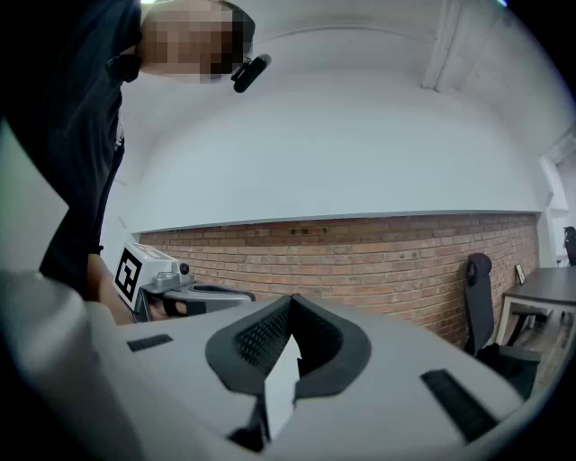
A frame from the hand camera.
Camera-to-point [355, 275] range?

Maybe 701 millimeters.

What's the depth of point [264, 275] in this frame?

832 millimeters, roughly.

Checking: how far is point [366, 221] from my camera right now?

Depth: 740 millimeters.

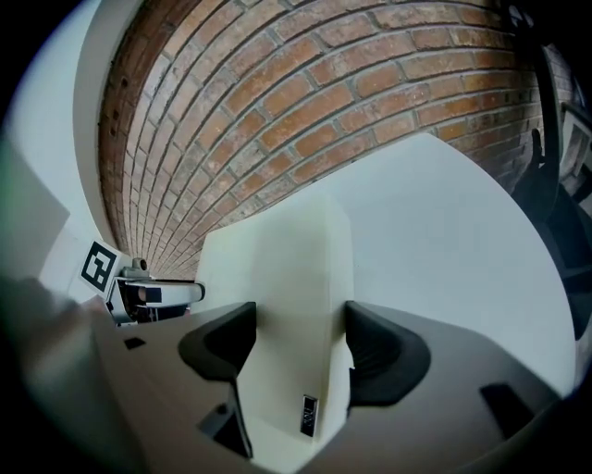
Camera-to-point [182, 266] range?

Maybe 985 millimeters.

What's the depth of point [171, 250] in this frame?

780 millimeters, roughly.

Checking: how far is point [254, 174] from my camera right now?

Depth: 370 millimeters.

